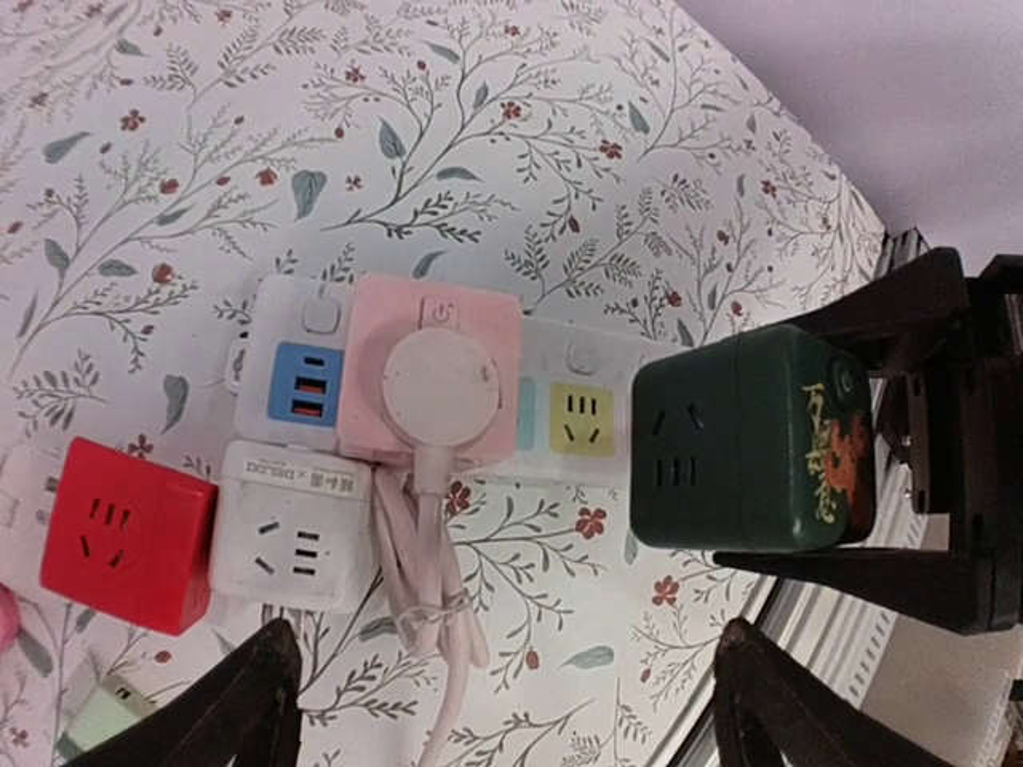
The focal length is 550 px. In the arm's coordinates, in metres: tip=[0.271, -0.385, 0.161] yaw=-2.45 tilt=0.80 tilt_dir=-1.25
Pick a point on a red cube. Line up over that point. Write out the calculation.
Red cube: pixel (125, 555)
Where the gripper would land: (425, 610)
Offset right in the image ≈ -0.104 m
Offset up in the image ≈ 0.007 m
Image right, in the arm's axes = (cos(yaw), sin(yaw)) = (cos(-2.45), sin(-2.45)) = (-0.770, -0.638)
Image up, in the arm's axes = (-sin(yaw), cos(yaw)) = (0.638, -0.770)
Move = offset right × image right + offset up × image up = -0.104 × (-0.770, -0.638) + 0.007 × (0.638, -0.770) = (0.085, 0.061) m
New position = tip + move = (0.271, -0.385) + (0.085, 0.061) = (0.356, -0.324) m
Length of the move = √(0.085² + 0.061²) = 0.105 m
Lined up to begin with (within 0.02 m)? 0.105 ≥ 0.02, so no
